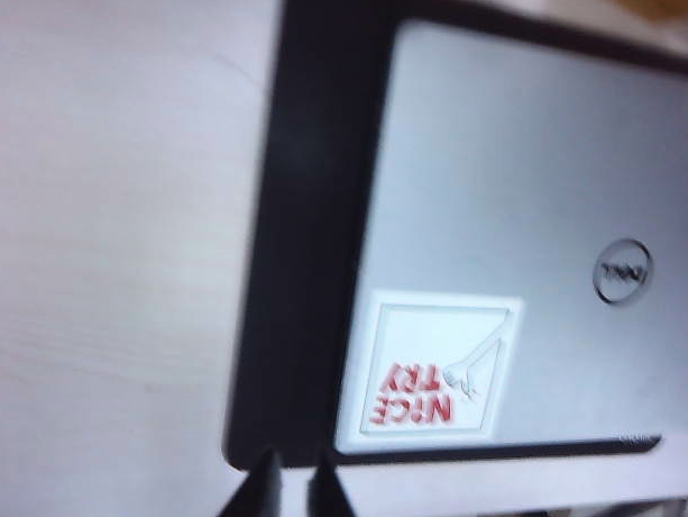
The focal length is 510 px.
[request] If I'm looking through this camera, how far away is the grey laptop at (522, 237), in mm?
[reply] 289
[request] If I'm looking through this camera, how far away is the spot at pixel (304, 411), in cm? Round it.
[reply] 30
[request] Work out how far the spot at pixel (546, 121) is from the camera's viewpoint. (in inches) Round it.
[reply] 11
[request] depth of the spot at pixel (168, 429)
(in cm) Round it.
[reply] 28
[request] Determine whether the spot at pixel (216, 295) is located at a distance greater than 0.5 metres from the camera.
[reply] no
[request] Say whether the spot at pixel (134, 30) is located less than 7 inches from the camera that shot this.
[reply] no
